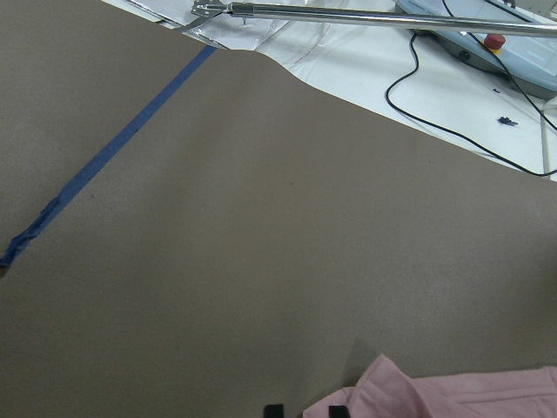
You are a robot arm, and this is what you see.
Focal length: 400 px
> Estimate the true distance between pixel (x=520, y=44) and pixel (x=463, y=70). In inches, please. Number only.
4.6
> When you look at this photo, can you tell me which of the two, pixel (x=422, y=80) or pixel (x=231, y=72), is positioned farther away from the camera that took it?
pixel (x=422, y=80)
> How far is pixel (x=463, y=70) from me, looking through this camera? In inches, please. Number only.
25.4
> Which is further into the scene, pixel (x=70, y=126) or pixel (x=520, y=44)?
pixel (x=520, y=44)
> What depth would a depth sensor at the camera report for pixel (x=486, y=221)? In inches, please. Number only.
12.1
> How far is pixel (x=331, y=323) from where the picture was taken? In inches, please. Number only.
9.2
